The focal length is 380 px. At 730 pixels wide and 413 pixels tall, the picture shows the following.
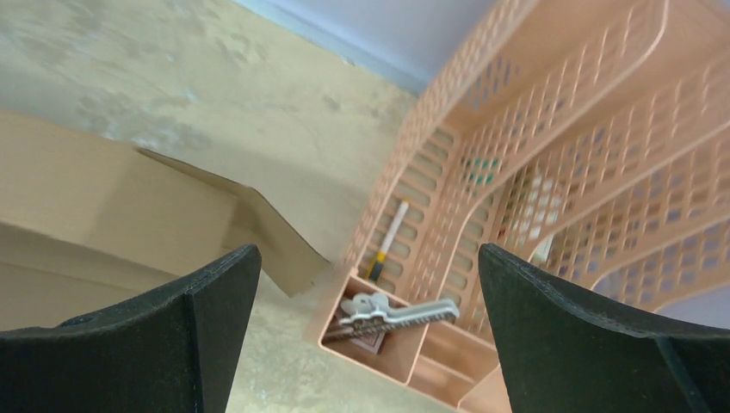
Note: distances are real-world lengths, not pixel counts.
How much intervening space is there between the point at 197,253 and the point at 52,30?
0.358 meters

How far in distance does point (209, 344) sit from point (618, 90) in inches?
16.12

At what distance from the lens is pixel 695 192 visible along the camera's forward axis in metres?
0.346

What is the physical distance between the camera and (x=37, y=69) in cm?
36.1

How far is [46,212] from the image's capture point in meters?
0.165

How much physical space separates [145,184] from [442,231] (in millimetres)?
289

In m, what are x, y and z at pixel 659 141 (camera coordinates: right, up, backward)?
(0.239, 0.059, -0.307)

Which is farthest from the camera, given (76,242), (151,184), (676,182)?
(676,182)

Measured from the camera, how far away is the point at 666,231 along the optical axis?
0.347m

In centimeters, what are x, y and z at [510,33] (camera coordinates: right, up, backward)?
(9.6, 12.5, -26.0)

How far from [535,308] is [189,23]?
478mm

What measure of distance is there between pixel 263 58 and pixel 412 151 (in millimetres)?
234

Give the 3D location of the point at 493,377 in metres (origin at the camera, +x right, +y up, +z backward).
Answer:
(0.125, -0.169, -0.382)

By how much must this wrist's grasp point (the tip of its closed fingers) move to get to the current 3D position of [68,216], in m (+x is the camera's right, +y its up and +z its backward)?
(-0.137, 0.014, -0.018)

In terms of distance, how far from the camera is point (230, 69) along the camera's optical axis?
16.76 inches

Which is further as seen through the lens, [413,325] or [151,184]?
[413,325]

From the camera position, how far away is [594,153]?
1.241 ft

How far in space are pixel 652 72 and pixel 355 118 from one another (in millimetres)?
301

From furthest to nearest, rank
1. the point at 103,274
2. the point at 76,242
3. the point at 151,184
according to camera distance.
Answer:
1. the point at 103,274
2. the point at 151,184
3. the point at 76,242

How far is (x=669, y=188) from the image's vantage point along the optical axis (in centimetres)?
37.2

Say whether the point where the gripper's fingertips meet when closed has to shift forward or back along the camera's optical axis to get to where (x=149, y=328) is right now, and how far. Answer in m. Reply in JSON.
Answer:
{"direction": "back", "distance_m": 0.074}

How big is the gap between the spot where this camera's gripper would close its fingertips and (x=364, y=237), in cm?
19.9

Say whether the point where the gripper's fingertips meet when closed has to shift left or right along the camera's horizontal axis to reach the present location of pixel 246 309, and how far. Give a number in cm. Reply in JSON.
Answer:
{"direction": "left", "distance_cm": 4.3}

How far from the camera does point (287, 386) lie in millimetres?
358

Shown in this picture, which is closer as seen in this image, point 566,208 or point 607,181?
point 607,181

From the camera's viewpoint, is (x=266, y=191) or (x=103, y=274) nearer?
(x=103, y=274)

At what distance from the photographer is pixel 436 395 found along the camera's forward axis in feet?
1.182
